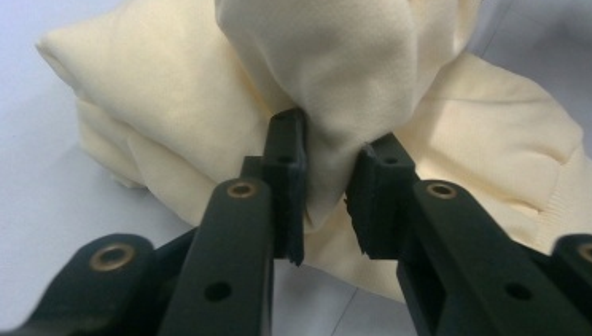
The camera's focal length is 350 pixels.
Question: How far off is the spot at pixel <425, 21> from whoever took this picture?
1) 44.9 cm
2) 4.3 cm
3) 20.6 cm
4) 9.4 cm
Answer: 4

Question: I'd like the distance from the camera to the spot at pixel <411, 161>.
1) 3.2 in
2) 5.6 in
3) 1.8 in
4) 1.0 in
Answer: 1

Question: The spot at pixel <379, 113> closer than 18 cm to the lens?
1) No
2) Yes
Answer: 2

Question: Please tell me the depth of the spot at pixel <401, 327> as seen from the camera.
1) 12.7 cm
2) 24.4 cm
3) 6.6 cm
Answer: 1

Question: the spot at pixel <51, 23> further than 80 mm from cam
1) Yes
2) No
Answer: 1

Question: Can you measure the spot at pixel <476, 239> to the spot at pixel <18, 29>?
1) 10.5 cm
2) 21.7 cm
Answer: 2

